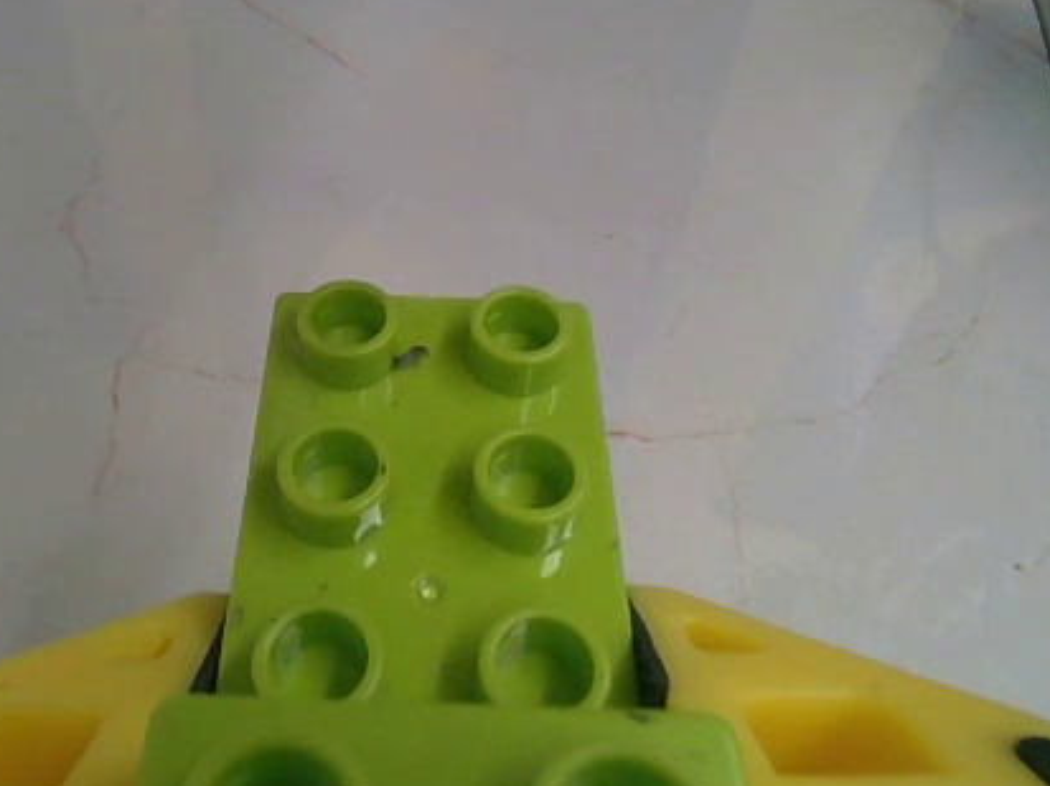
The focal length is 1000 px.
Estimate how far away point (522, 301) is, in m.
0.10
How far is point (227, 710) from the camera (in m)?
0.06
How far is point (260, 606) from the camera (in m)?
0.08
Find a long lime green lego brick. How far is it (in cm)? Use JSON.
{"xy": [428, 527], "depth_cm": 8.1}
